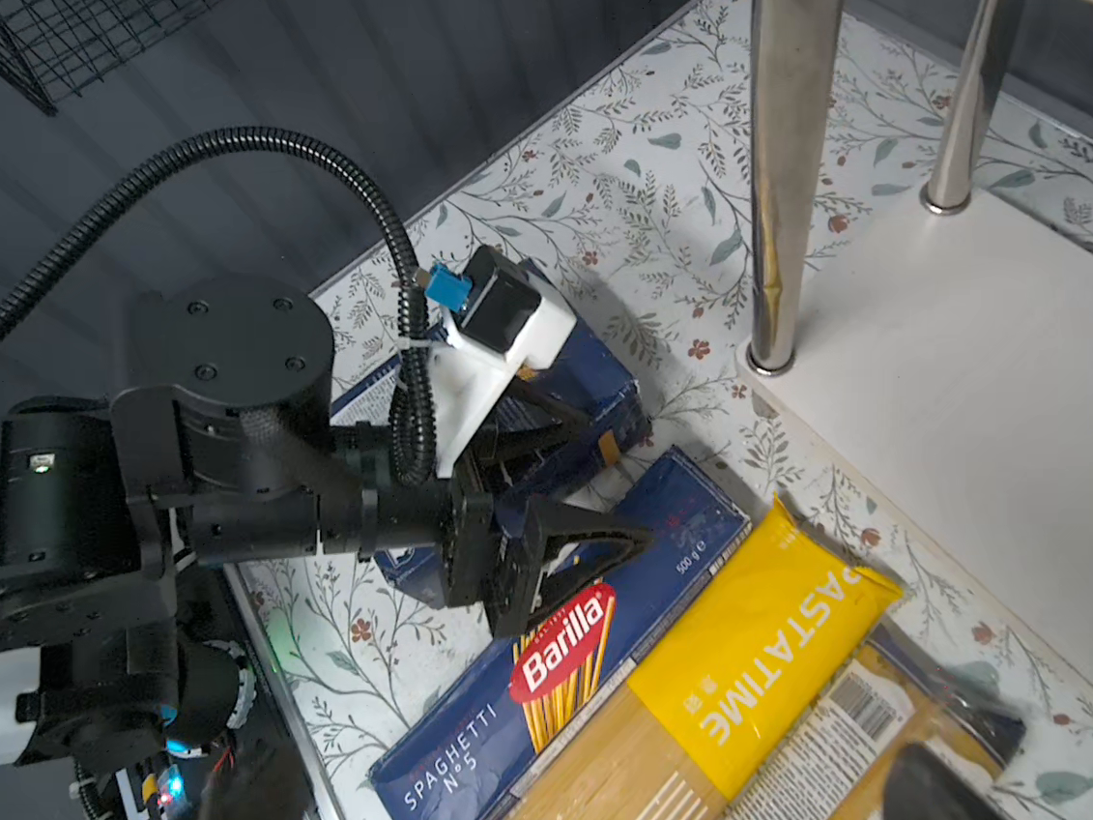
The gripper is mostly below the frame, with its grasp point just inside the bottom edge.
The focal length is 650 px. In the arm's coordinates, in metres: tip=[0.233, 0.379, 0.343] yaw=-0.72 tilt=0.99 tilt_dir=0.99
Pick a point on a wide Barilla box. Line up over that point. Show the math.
Wide Barilla box: at (447, 776)
Going straight down, the gripper lands at: (695, 790)
Gap right in the image ≈ -0.140 m
Gap up in the image ≈ 0.008 m
Image right, in the arm's axes = (cos(yaw), sin(yaw)) = (cos(-0.72), sin(-0.72)) = (0.752, -0.659)
Image up, in the arm's axes = (-sin(yaw), cos(yaw)) = (0.659, 0.752)
Move = gap right × image right + gap up × image up = -0.140 × (0.752, -0.659) + 0.008 × (0.659, 0.752) = (-0.100, 0.098) m
Target = tip + move = (0.233, 0.379) + (-0.100, 0.098) = (0.133, 0.477) m
Length of the move = √((-0.100)² + 0.098²) = 0.140 m
Lined up before moving (within 0.02 m)? 0.140 ≥ 0.02, so no
